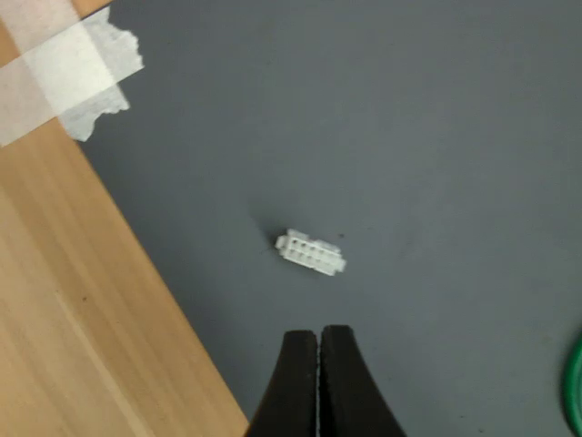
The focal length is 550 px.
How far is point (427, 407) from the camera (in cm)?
26.7
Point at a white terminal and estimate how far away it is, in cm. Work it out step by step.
Location: (311, 252)
Edge pixels: (277, 239), (345, 265)
Apparent size = √((345 - 277)² + (265 - 239)²) = 73 px
Real size ≈ 3.3 cm
Depth = focal length · real size / apparent size = 550 · 3.3 / 73 = 24.9 cm
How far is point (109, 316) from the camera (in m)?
0.259
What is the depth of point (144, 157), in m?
0.255
